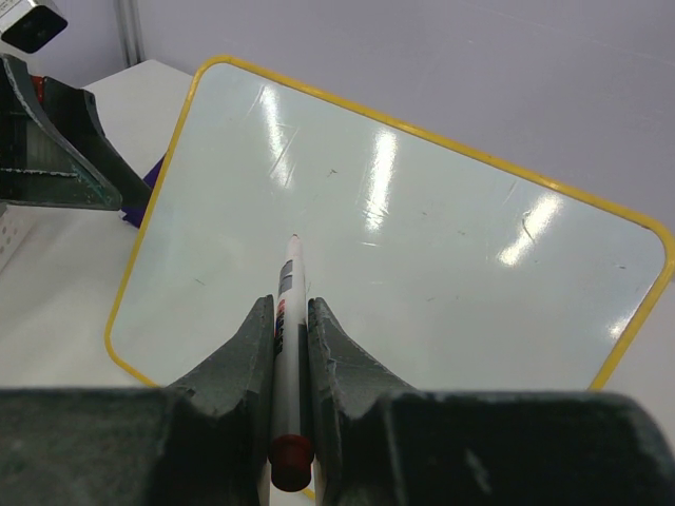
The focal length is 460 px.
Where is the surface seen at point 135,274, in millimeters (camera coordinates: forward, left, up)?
(378, 174, -19)

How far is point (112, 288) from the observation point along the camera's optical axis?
47.7 centimetres

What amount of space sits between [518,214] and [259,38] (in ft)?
1.941

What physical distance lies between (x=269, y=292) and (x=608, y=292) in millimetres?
221

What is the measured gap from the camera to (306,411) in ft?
0.310

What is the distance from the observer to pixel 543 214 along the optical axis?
0.291m

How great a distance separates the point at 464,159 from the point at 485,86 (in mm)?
372

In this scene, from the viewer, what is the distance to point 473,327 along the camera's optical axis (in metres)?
0.306

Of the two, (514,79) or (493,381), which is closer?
(493,381)

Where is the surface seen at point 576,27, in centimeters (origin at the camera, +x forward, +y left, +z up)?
(54.1, -27.0, 25.6)

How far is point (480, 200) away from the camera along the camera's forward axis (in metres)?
0.301

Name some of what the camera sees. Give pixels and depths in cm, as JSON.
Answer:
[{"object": "white red-tipped marker", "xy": [289, 279], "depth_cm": 17.0}]

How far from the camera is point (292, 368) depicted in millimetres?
108

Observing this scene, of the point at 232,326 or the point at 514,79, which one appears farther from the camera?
the point at 514,79

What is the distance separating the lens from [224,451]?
5.0 cm

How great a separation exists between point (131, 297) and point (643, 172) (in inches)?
24.06

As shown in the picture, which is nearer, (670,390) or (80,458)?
(80,458)

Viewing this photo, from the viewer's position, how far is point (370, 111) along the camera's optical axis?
0.316 m
